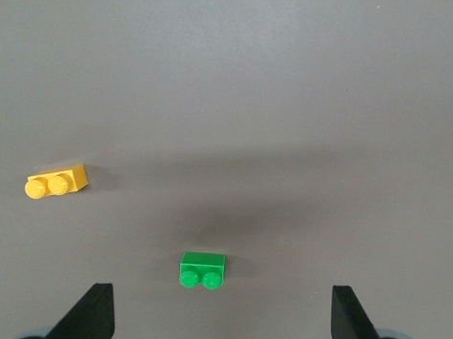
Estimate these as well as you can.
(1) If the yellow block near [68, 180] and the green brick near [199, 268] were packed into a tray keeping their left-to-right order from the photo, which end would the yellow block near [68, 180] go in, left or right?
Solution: left
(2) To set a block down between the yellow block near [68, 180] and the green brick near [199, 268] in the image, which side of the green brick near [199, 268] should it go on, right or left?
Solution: left
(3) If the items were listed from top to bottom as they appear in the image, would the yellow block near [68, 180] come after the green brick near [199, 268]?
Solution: no
